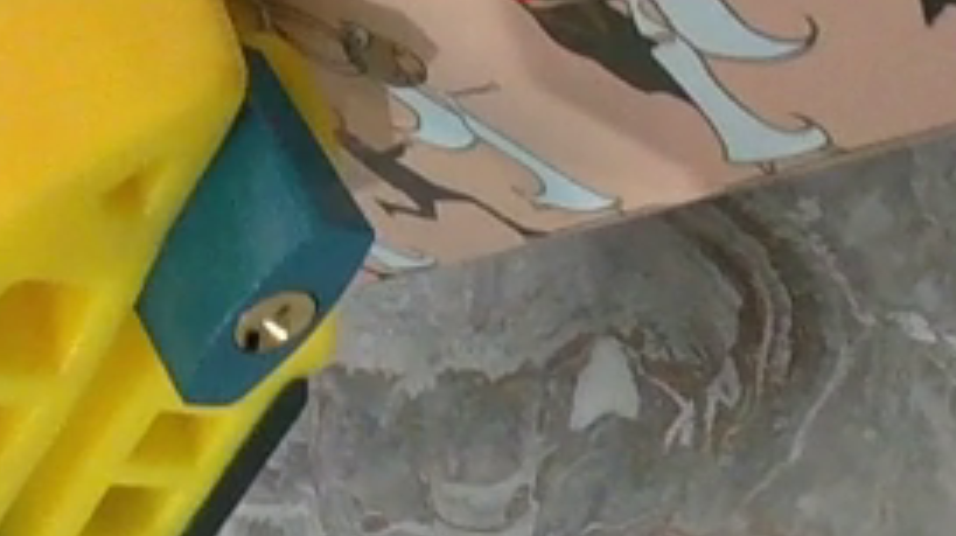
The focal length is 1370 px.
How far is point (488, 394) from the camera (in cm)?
29.6
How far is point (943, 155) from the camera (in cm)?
19.8
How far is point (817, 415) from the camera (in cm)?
20.9
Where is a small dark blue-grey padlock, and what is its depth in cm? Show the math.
Pixel: (253, 257)
Edges: (196, 405), (314, 136)
Size in the image = √((314 - 196)² + (405 - 136)²) = 294 px
True size ≈ 2.7 cm
Distance = focal length · true size / size in the image = 1370 · 2.7 / 294 = 12.6 cm
